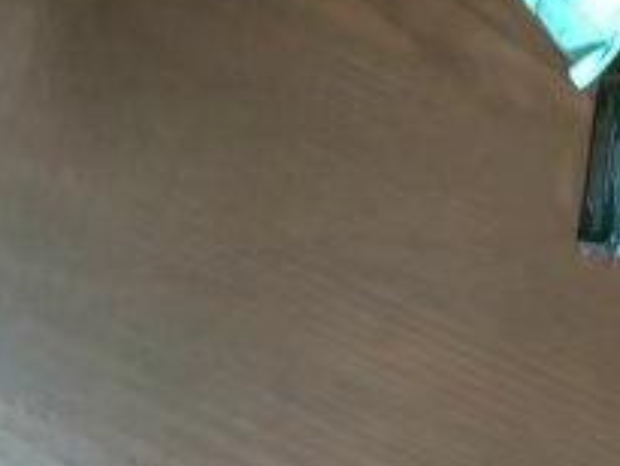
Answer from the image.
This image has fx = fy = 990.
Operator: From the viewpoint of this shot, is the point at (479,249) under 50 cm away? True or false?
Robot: true
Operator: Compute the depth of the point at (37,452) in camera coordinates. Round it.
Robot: approx. 31 cm
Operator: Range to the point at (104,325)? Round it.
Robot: approx. 32 cm
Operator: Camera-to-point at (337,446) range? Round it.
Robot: approx. 34 cm
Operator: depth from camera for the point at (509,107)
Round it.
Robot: approx. 36 cm
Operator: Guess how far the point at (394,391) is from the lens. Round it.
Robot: approx. 35 cm
